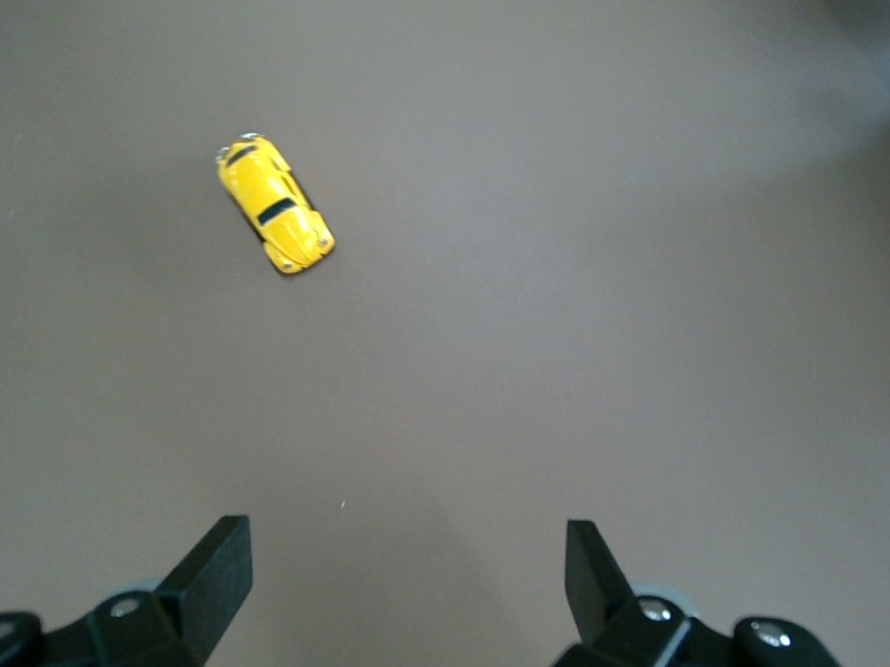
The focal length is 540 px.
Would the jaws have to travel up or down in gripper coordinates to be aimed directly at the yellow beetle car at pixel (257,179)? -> Up.
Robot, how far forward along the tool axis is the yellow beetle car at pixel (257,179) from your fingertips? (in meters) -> 0.235 meters.
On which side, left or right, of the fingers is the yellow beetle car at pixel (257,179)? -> Left.
